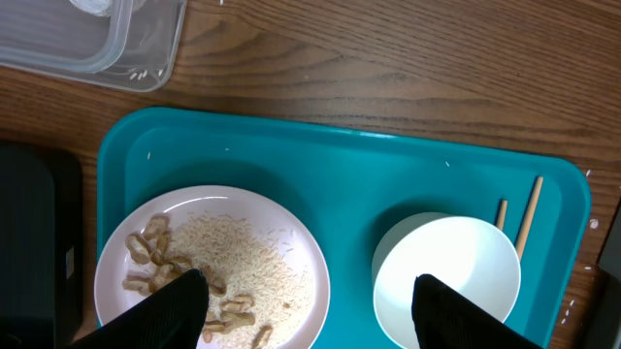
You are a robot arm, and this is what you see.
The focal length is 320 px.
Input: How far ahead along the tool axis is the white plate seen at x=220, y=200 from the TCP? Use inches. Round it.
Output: 6 in along the approach axis.
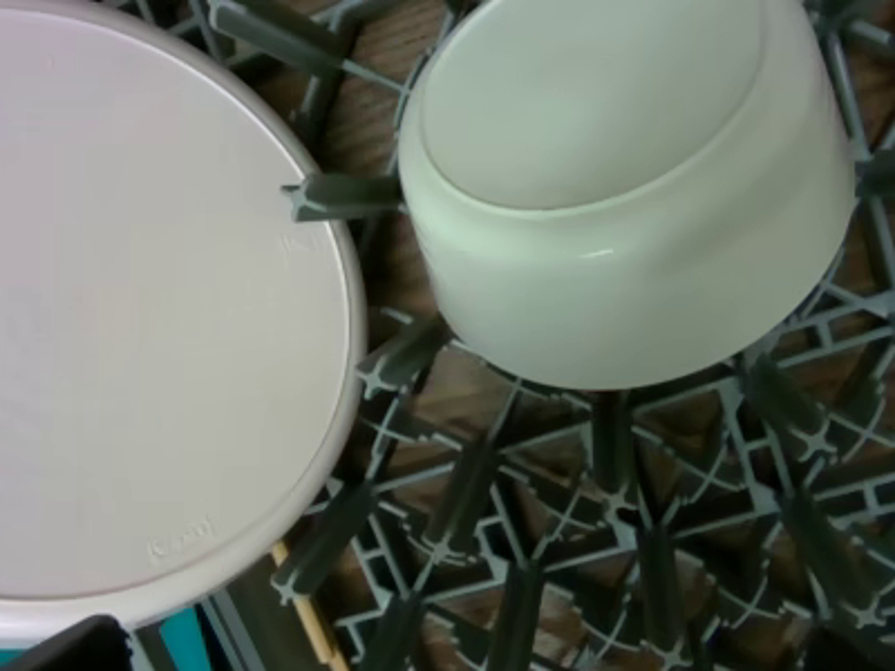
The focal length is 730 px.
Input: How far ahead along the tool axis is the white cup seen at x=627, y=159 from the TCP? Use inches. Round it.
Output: 4 in along the approach axis.
